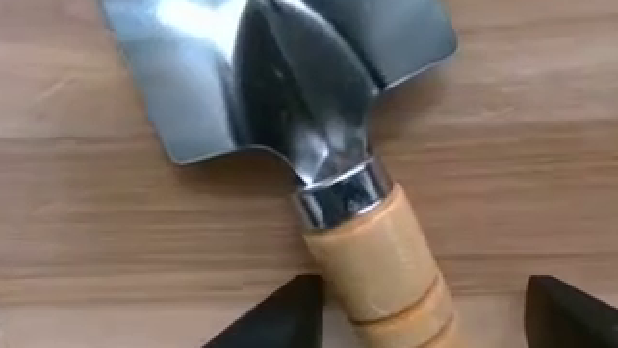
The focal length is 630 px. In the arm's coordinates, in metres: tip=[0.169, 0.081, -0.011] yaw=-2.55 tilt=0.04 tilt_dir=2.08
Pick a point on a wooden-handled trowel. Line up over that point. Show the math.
Wooden-handled trowel: at (324, 133)
Spot straight below the gripper: (434, 298)
Gap right in the image: about -0.018 m
Gap up in the image: about 0.031 m
Image right, in the arm's axes = (cos(yaw), sin(yaw)) = (cos(-2.55), sin(-2.55)) = (-0.830, -0.558)
Image up, in the arm's axes = (-sin(yaw), cos(yaw)) = (0.558, -0.830)
Move = gap right * image right + gap up * image up = -0.018 * (-0.830, -0.558) + 0.031 * (0.558, -0.830) = (0.032, -0.016) m
Target = tip + move = (0.169, 0.081) + (0.032, -0.016) = (0.201, 0.065) m
Length of the move = sqrt(0.032^2 + (-0.016)^2) = 0.036 m
Lined up before the move (within 0.02 m)? 0.036 >= 0.02, so no
